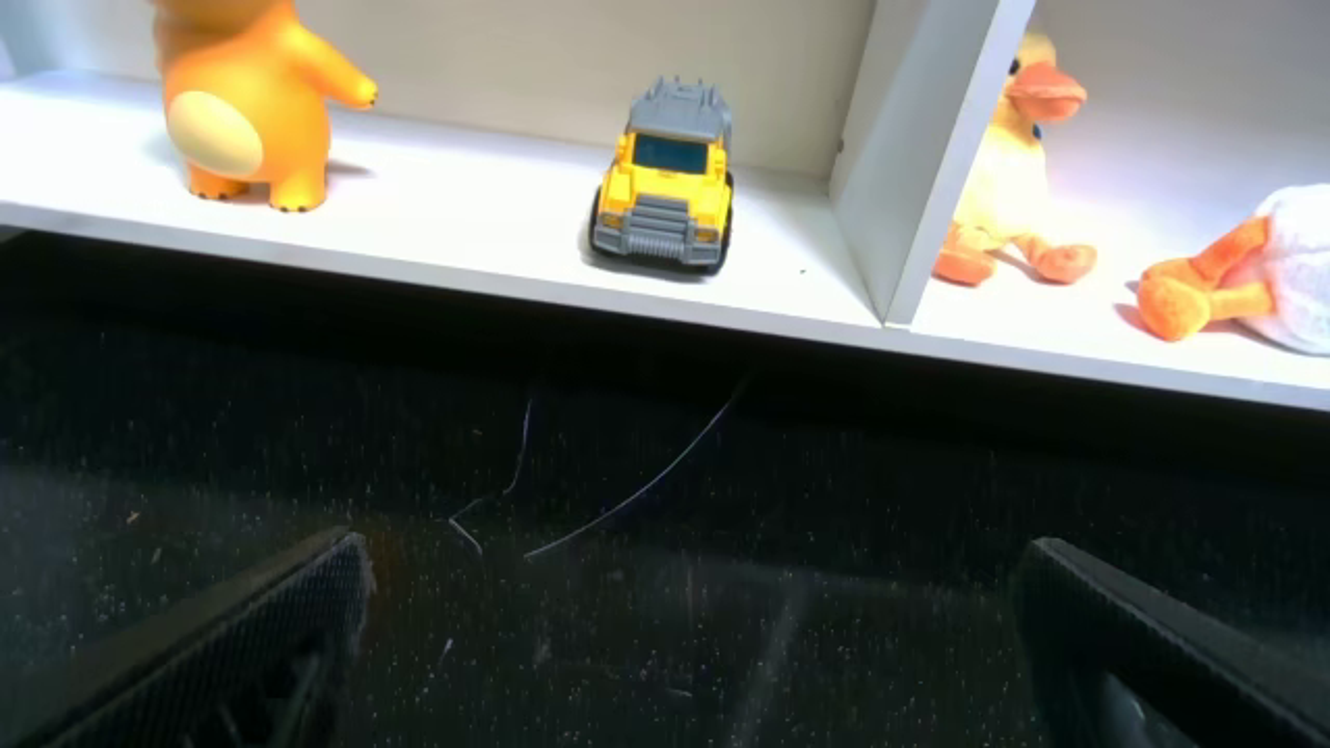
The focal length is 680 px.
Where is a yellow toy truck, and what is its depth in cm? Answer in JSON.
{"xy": [666, 175], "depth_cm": 30.4}
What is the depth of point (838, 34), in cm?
42.3
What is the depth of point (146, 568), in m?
0.257
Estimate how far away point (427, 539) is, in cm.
28.7
